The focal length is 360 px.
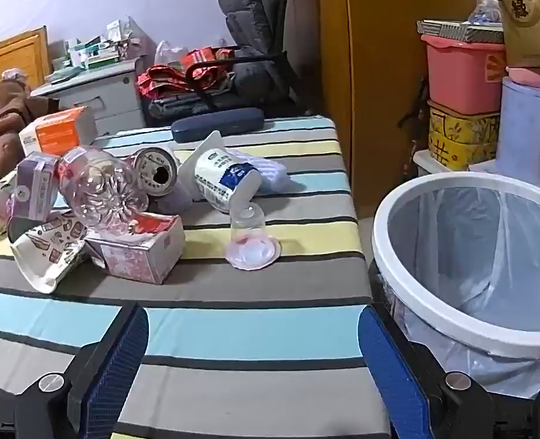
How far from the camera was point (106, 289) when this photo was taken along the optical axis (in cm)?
26.7

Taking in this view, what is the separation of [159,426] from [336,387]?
0.100 meters

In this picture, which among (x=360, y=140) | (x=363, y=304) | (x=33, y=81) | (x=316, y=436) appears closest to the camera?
(x=316, y=436)

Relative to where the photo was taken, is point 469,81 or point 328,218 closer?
point 328,218

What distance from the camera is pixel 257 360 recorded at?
205 millimetres

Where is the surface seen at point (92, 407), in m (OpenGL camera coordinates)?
(-0.038, -0.041, -0.065)

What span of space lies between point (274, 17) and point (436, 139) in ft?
1.957

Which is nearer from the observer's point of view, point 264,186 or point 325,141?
point 264,186

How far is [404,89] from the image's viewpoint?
3.213ft

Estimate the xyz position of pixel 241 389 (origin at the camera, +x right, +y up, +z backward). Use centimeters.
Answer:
(-1.5, -9.6, -18.8)

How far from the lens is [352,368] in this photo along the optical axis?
0.193m

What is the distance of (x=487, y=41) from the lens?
2.363 feet

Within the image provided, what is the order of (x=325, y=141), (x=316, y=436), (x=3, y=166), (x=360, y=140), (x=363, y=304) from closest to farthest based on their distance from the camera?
1. (x=316, y=436)
2. (x=363, y=304)
3. (x=325, y=141)
4. (x=3, y=166)
5. (x=360, y=140)

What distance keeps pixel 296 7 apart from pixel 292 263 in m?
1.136

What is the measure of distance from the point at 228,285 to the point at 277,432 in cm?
12.3

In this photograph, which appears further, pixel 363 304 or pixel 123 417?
pixel 363 304

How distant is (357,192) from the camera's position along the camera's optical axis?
3.713 feet

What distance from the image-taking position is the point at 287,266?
0.906 feet

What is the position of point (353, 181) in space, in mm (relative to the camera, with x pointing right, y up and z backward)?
(261, 120, -1109)

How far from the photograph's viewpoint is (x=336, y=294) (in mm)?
247

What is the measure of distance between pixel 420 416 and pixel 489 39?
98.2 cm

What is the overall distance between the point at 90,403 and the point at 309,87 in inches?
44.17

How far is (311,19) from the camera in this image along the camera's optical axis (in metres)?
1.027
